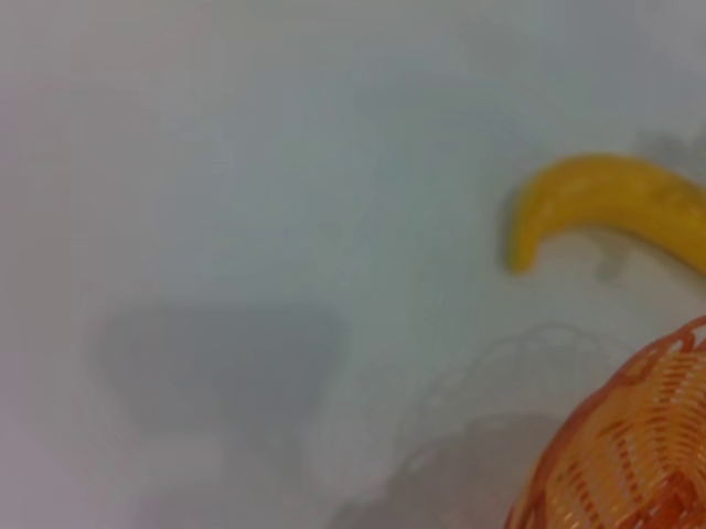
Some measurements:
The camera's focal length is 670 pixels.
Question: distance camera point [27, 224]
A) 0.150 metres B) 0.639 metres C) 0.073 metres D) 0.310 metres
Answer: D)

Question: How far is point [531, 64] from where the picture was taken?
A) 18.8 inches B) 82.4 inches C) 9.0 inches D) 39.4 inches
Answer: A)

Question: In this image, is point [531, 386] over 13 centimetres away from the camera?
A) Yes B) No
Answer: A)

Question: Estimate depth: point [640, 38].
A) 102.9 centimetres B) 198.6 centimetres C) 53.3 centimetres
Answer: C)

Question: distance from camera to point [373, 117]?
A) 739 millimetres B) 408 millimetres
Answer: B)

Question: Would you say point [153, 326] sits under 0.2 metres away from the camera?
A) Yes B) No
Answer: B)

